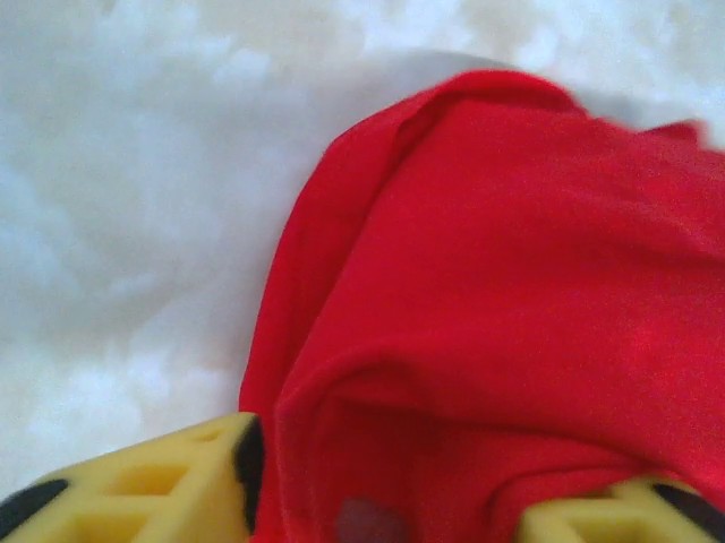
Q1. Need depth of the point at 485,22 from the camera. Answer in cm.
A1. Approximately 19.5 centimetres.

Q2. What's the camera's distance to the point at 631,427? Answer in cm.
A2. 6.3 centimetres or so.

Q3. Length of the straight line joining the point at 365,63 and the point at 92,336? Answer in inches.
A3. The distance is about 5.5 inches.

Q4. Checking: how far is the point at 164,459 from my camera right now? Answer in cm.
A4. Approximately 7.2 centimetres.

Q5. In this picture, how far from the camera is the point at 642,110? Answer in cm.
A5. It's roughly 21.9 centimetres from the lens.

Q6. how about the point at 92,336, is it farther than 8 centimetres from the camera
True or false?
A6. true

